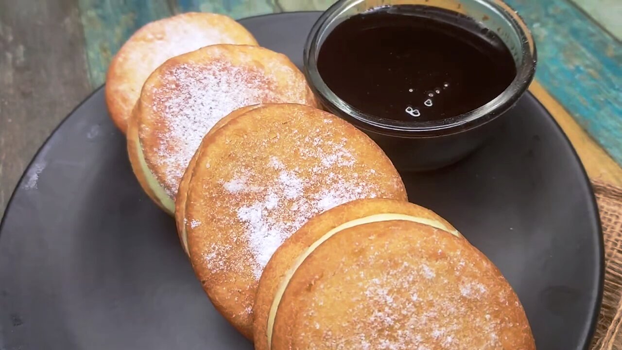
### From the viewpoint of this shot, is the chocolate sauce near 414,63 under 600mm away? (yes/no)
Yes.

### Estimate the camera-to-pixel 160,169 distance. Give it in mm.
Maybe 237mm.

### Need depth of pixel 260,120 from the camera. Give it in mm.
I'd say 223mm.

